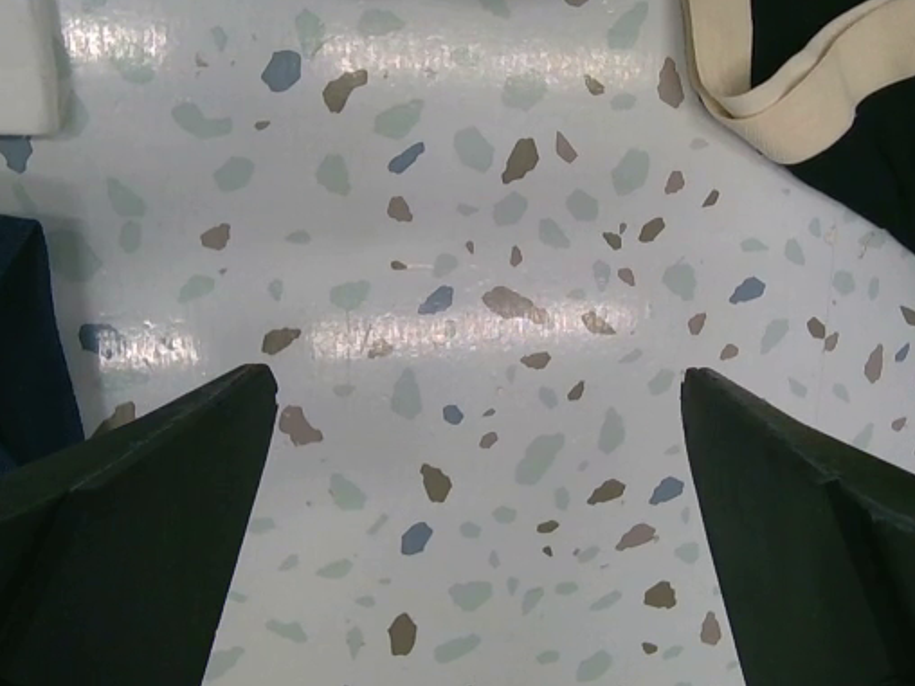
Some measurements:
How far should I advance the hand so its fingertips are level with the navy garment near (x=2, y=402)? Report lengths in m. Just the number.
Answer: 0.030
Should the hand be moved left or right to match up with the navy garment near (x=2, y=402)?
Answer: left
